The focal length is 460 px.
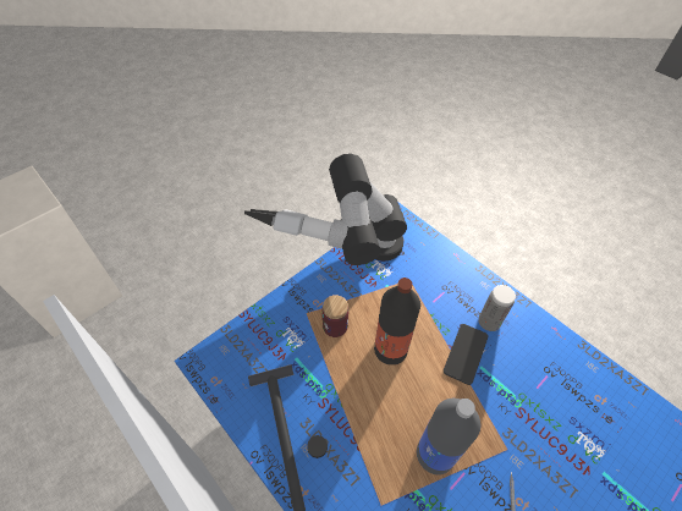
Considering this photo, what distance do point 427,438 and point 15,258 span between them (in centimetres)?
157.0

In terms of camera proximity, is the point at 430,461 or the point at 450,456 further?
the point at 430,461

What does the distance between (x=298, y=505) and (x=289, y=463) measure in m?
0.09

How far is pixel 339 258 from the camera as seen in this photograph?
55.00 inches

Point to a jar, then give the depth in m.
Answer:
(335, 316), 1.149 m

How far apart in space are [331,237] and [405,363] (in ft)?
1.23

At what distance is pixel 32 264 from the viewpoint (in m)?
1.72

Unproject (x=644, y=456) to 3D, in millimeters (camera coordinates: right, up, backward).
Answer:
(692, -458, -1068)

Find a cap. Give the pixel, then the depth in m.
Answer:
(317,446), 1.057 m

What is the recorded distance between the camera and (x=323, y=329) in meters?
1.24

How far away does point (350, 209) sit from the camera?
1.14m

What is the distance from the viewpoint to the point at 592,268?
227.8cm

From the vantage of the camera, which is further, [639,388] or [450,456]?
[639,388]

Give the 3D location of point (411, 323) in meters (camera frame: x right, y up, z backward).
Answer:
(0.156, -0.150, -1.029)

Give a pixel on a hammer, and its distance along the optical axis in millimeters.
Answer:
(282, 430), 1067 millimeters

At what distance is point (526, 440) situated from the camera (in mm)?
1086

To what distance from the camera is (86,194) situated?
8.332 feet

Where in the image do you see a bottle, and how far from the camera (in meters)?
(396,323), 1.020 meters

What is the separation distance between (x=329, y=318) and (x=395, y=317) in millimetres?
217

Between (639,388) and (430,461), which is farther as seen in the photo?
(639,388)

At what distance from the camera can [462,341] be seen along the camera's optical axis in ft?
4.02
